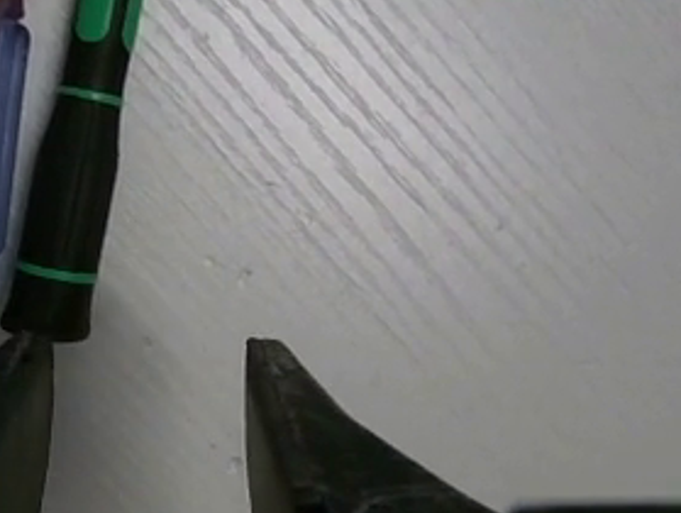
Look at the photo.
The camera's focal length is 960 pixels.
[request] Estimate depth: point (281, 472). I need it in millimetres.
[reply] 94 millimeters
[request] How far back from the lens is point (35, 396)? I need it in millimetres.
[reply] 132 millimeters
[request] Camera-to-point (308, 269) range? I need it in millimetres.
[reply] 208 millimeters
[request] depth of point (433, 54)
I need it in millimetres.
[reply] 209 millimeters
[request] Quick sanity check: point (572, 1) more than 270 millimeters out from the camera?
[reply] no
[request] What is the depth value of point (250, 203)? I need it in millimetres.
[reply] 202 millimeters
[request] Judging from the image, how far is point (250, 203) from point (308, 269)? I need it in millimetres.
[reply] 19 millimeters
